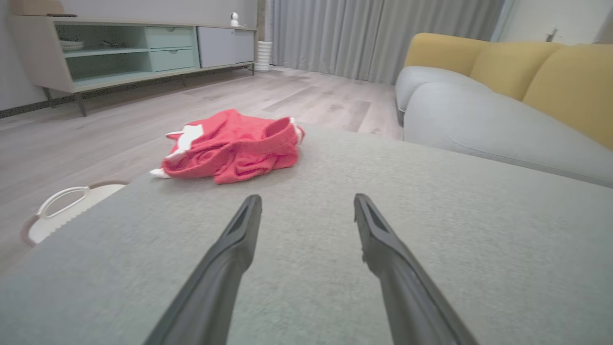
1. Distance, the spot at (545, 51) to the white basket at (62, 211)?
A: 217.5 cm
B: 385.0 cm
A
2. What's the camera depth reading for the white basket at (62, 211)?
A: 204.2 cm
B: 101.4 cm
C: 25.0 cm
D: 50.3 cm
D
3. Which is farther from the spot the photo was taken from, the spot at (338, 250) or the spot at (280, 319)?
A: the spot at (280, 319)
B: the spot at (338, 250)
B
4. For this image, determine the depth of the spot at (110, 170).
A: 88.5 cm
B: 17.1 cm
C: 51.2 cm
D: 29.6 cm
A
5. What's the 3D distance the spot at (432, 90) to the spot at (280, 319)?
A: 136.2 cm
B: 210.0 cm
A
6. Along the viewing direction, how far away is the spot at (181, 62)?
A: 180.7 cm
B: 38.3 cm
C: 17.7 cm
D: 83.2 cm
A
